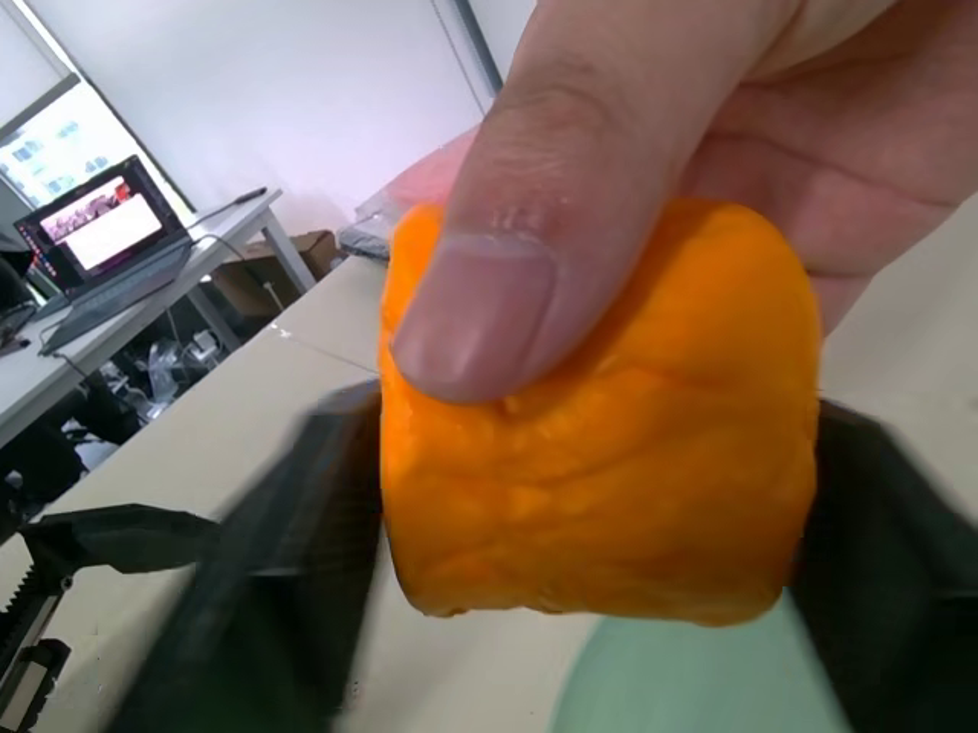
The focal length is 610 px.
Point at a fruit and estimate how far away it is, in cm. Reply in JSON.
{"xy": [613, 443], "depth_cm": 6.7}
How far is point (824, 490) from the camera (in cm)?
6.9
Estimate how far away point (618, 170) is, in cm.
6.4
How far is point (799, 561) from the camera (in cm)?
7.1
